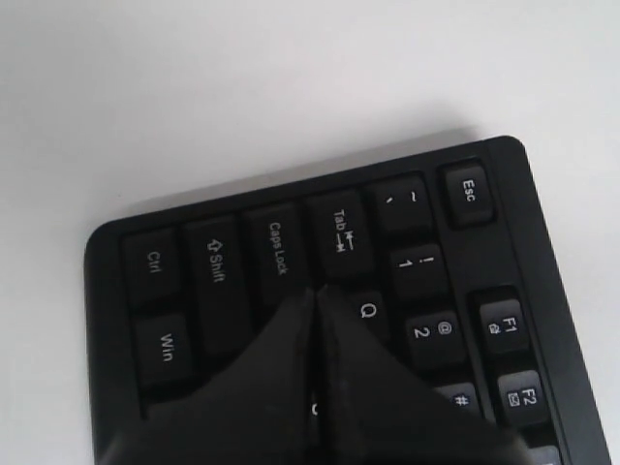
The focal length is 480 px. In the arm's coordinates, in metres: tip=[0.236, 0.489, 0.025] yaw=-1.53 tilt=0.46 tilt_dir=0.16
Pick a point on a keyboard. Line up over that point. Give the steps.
Keyboard: at (433, 242)
Spot straight below the gripper: (318, 327)
Offset right in the image ≈ 0.033 m
Offset up in the image ≈ 0.027 m
Image right, in the arm's axes = (cos(yaw), sin(yaw)) = (cos(-1.53), sin(-1.53)) = (0.041, -0.999)
Image up, in the arm's axes = (-sin(yaw), cos(yaw)) = (0.999, 0.041)
Move = offset right × image right + offset up × image up = 0.033 × (0.041, -0.999) + 0.027 × (0.999, 0.041) = (0.028, -0.032) m
Goal = tip + move = (0.236, 0.489) + (0.028, -0.032) = (0.264, 0.457) m
Distance to move = √(0.028² + (-0.032)²) = 0.043 m
Lined up to begin with (within 0.02 m)? 0.043 ≥ 0.02, so no
